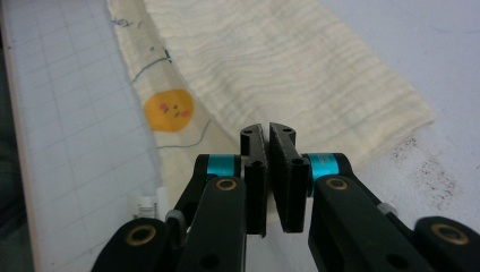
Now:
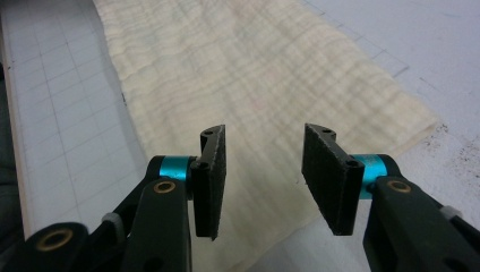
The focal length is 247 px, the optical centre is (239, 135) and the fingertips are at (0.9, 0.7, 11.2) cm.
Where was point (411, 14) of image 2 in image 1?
[403, 24]
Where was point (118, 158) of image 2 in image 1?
[116, 146]
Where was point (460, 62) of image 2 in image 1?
[439, 79]
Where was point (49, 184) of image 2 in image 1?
[49, 166]
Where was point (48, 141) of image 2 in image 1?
[48, 125]
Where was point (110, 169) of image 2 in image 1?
[108, 156]
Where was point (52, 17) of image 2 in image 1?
out of view
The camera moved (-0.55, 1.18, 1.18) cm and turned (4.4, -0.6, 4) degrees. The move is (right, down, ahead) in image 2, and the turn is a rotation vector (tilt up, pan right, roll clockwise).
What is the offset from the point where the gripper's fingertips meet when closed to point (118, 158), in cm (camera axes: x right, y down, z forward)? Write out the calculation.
Same point in image 1: (116, 146)
Lens distortion: small
With the camera's turn undone = (116, 146) rotated by (-4.4, 0.6, -4) degrees = (120, 174)
Parallax in y = 174 - 158 = 16 px
Pixels from centre = 174 - 135 = 39 px
Depth = (focal length · move down - pixels from centre · move ahead) / parallax = (247 · 1.18 - 39 · 1.18) / 16 = (291.46 - 46.02) / 16 = 245.44 / 16 = 15.3 cm
Right of the camera = (x - centre x) · depth / focal length = (118 - 239) · 15.3 / 247 = -7.5 cm
Down from the camera = (y - centre y) · depth / focal length = (158 - 135) · 15.3 / 247 = 1.4 cm
From the fingertips = (right, down, depth) - fingertips = (-7.5, 1.4, 15.3) - (0.9, 0.7, 11.2) = (-8.4, 0.7, 4.1) cm
Between the fingers? no
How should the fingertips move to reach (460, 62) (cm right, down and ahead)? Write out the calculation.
Same point in image 1: (439, 79)
Lens distortion: small
With the camera's turn undone = (439, 79) rotated by (-4.4, 0.6, -4) degrees = (436, 85)
Parallax in x = 436 - 460 = -24 px
Pixels from centre = 436 - 239 = 197 px
Depth = (focal length · move right - pixels from centre · move ahead) / parallax = (247 · (-0.55) - 197 · 1.18) / (-24) = (-135.85 - 232.46) / (-24) = -368.31 / (-24) = 15.3 cm
Right of the camera = (x - centre x) · depth / focal length = (460 - 239) · 15.3 / 247 = 13.7 cm
Down from the camera = (y - centre y) · depth / focal length = (62 - 135) · 15.3 / 247 = -4.5 cm
From the fingertips = (right, down, depth) - fingertips = (13.7, -4.5, 15.3) - (0.9, 0.7, 11.2) = (12.8, -5.2, 4.1) cm
Between the fingers? no
